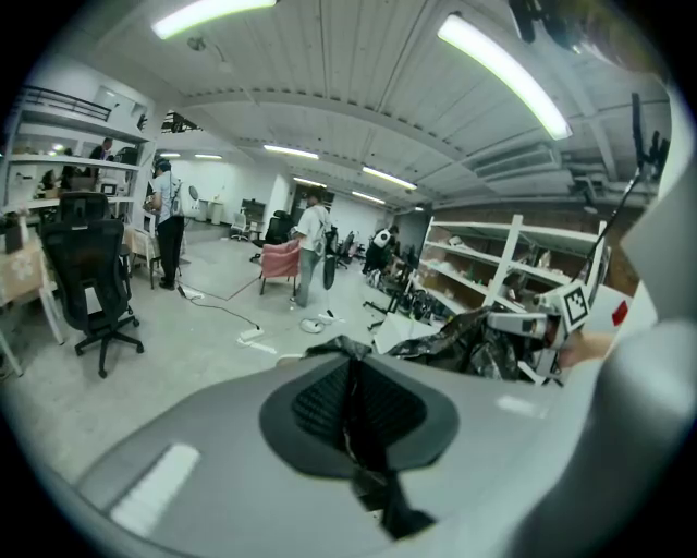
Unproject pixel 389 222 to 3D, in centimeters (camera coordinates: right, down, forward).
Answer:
(121.1, -160.5, 491.5)

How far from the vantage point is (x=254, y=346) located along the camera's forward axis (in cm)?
129.4

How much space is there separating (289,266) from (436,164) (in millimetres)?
3326

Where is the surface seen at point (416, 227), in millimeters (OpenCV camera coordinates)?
(833, -595, 1948)

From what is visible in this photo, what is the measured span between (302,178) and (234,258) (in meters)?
3.194

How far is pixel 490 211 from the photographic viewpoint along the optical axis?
2.528 m

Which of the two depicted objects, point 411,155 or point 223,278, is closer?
point 223,278

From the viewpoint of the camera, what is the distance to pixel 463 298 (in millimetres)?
2570

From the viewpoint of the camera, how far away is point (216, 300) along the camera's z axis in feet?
5.464

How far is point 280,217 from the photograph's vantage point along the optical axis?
3580 mm

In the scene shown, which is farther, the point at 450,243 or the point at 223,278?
the point at 450,243

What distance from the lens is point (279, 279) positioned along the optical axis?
286.4cm

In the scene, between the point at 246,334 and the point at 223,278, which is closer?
the point at 246,334

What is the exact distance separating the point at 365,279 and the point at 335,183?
3.051 metres

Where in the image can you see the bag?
[474, 343]

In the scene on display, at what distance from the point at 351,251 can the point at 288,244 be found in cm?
249.3

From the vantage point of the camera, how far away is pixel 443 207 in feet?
13.196

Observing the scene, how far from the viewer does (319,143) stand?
3.112 meters
